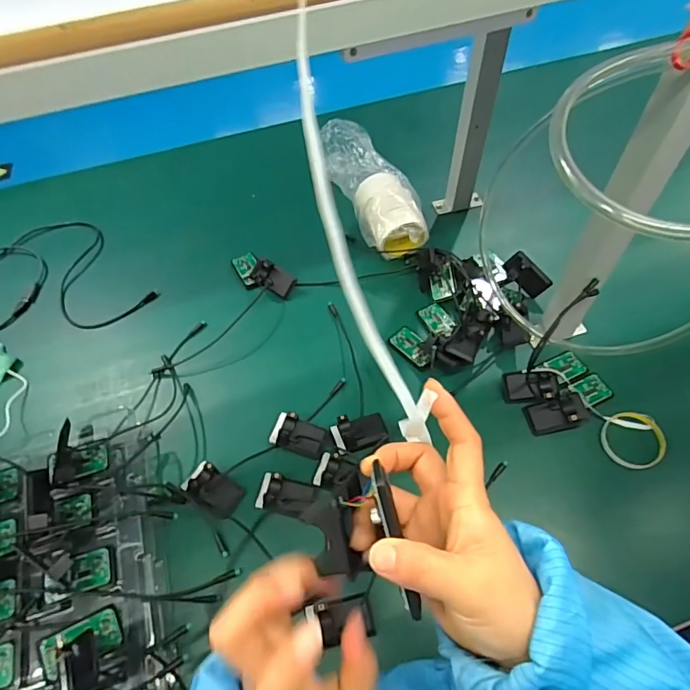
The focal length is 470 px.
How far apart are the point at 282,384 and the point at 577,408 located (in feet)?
1.460

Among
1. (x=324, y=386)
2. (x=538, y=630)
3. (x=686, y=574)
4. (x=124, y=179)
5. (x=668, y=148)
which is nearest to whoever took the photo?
(x=538, y=630)

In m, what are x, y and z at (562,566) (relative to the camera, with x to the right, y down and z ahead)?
(0.117, 0.119, 0.252)

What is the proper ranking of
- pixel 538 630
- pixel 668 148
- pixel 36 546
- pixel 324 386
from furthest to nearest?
pixel 324 386
pixel 36 546
pixel 668 148
pixel 538 630

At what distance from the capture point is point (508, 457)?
0.710m

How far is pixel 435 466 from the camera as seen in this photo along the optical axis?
306 millimetres

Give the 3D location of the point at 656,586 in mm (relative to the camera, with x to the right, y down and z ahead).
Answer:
(577, 448, 867)

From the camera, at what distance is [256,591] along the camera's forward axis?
252mm

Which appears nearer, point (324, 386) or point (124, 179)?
point (324, 386)

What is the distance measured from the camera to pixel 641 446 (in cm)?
67.8

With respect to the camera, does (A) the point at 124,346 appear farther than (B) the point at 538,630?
Yes

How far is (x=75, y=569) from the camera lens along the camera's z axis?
559 millimetres

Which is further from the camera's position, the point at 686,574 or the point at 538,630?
the point at 686,574

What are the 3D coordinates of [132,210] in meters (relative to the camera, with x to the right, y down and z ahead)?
(-0.456, -0.290, 1.006)

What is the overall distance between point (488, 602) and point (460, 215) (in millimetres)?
821

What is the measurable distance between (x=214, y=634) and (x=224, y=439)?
0.482 metres

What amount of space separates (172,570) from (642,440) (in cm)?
67.9

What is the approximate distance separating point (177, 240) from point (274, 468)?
1.826 feet

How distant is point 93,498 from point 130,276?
1.545 ft

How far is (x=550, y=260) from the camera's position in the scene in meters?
0.841

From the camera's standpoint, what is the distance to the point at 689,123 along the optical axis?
456 mm

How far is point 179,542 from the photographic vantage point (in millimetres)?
626

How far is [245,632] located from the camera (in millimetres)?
242
